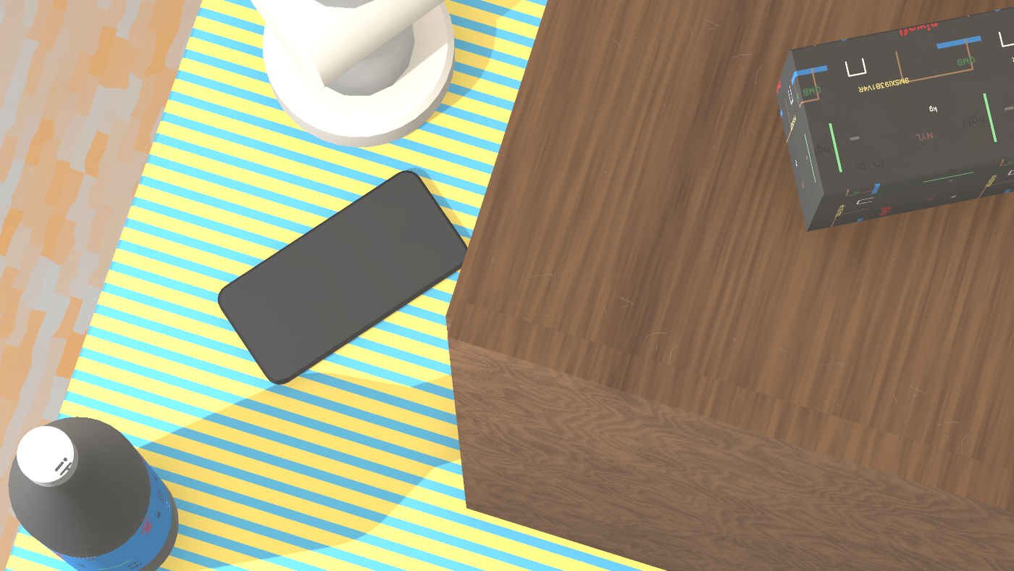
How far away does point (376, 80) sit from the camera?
188.5cm

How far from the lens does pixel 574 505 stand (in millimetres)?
1724

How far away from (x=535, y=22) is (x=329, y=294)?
222 mm

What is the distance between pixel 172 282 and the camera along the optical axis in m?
1.924

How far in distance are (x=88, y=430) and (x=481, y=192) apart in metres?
0.353

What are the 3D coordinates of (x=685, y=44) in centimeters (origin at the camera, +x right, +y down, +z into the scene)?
(7.9, -10.6, 134.3)

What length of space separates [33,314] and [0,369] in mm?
54

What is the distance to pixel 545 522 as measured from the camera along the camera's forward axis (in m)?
1.839

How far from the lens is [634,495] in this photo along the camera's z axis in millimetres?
1610

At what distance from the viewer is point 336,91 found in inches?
75.28

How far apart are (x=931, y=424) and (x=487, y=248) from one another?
20.7 cm

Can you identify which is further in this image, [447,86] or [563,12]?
[447,86]

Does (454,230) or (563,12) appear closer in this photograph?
(563,12)

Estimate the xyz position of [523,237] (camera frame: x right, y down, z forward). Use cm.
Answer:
(0.7, -2.1, 132.6)

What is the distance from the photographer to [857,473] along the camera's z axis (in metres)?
1.331

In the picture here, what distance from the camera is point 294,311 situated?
1912 mm

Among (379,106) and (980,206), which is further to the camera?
(379,106)

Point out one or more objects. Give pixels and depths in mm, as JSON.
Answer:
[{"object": "phone", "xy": [342, 277], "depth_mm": 1916}]
